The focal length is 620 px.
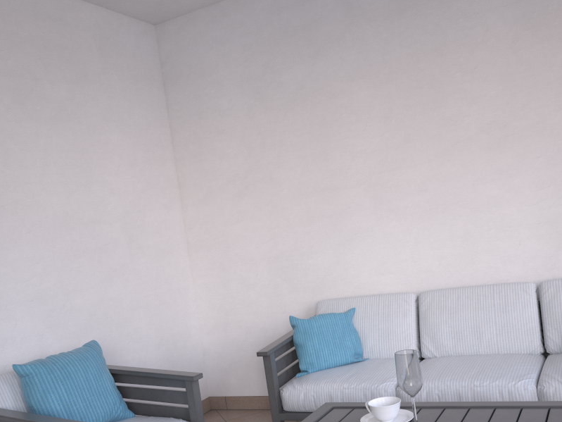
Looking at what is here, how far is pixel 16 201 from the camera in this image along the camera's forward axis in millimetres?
3396

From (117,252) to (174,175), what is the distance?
87cm

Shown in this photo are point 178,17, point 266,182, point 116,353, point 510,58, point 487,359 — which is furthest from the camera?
point 178,17

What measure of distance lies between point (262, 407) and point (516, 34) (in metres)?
2.94

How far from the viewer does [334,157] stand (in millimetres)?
4087

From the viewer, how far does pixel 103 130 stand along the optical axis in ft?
13.3

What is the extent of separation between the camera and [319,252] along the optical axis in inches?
164

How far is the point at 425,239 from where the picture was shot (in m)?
3.83

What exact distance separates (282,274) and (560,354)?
6.06 ft

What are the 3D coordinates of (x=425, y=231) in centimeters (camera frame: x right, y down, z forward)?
(89, 13, 382)

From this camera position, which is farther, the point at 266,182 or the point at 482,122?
the point at 266,182

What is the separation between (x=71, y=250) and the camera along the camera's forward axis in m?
3.68

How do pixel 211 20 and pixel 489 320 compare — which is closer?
pixel 489 320

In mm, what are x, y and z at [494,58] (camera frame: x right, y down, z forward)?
(1232, -878, 3601)

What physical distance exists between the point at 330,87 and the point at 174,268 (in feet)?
5.53

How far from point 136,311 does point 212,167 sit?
1164 millimetres

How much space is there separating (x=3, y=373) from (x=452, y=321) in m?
2.35

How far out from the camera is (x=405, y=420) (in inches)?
90.4

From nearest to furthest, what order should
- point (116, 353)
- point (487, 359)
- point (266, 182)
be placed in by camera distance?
point (487, 359), point (116, 353), point (266, 182)

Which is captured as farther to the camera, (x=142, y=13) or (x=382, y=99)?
(x=142, y=13)

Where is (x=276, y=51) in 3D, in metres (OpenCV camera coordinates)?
(-0.03, -1.08, 4.25)

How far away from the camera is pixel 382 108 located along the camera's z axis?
3925 millimetres

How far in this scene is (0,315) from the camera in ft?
10.5
